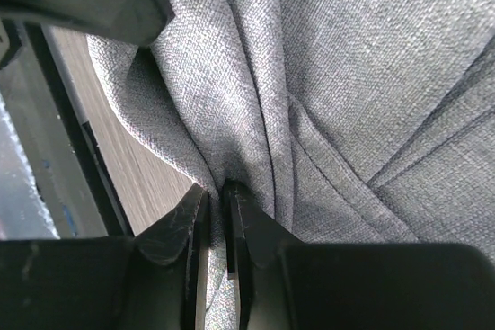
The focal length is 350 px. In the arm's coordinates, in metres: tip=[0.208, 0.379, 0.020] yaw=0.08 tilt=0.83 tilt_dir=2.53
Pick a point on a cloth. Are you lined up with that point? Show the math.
Cloth: pixel (328, 70)
Spot straight below the gripper: (234, 181)
Gap right in the image ≈ 0.038 m
Gap up in the image ≈ 0.053 m
Image right, in the arm's axes = (cos(yaw), sin(yaw)) = (cos(0.08), sin(0.08)) = (0.997, 0.080)
Image up, in the arm's axes = (-sin(yaw), cos(yaw)) = (-0.080, 0.997)
Move = gap right · image right + gap up · image up = 0.038 · (0.997, 0.080) + 0.053 · (-0.080, 0.997) = (0.034, 0.056) m
Target = tip + move = (0.208, 0.379) + (0.034, 0.056) = (0.242, 0.435) m
Length of the move = √(0.034² + 0.056²) = 0.066 m
Lined up (within 0.02 m)? 0.066 ≥ 0.02, so no
